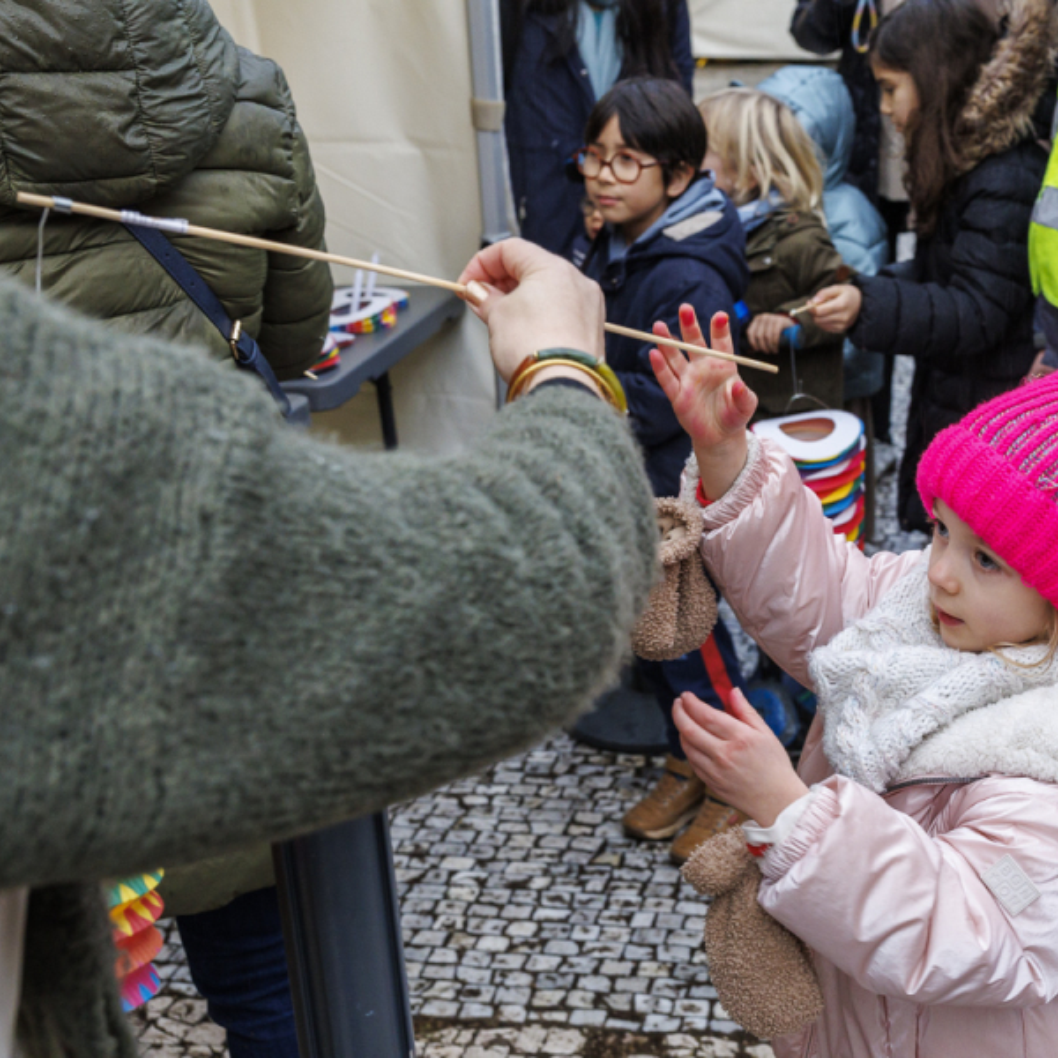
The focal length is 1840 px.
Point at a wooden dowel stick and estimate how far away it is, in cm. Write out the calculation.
Location: (369, 265)
Opposite edges: (14, 196), (776, 371)
Size in pixels = sqrt((776 - 14)^2 + (371 - 196)^2) = 782 px
Physical size: about 49.0 cm
Distance = focal length * physical size / size in pixels = 1840 * 49.0 / 782 = 115.3 cm
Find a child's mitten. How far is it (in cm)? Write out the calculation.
Location: (750, 944)
Opposite edges: (707, 841), (787, 1034)
Size in pixels = sqrt((787 - 707)^2 + (1034 - 841)^2) = 209 px
Physical size: about 14.1 cm
Distance = focal length * physical size / size in pixels = 1840 * 14.1 / 209 = 124.1 cm
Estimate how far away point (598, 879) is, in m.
2.23
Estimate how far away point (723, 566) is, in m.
1.43
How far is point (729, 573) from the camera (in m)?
1.44
